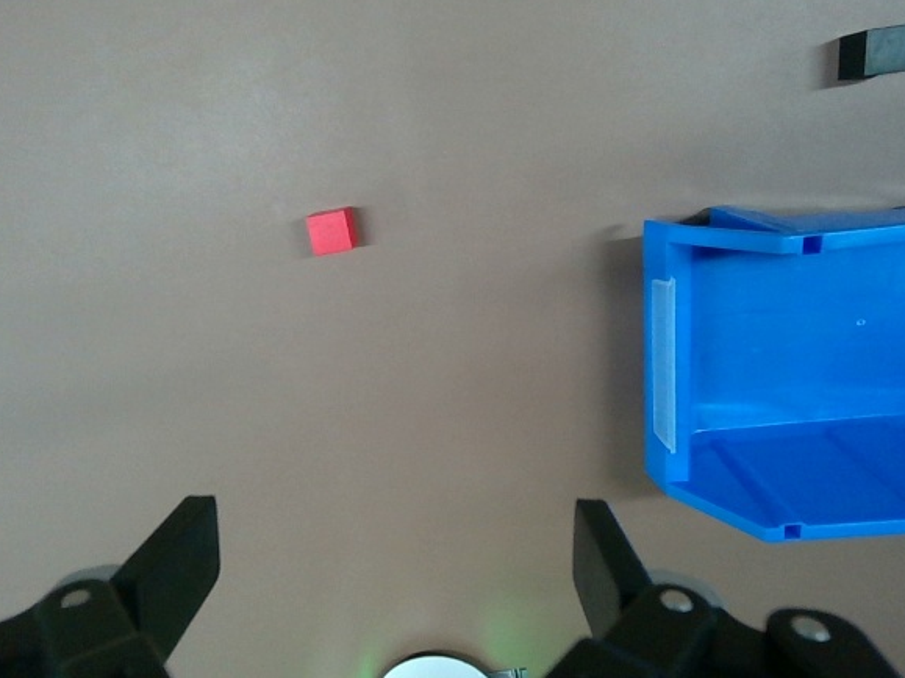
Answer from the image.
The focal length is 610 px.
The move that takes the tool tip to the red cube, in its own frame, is 7.9 centimeters left, 10.1 centimeters up and 38.2 centimeters forward.
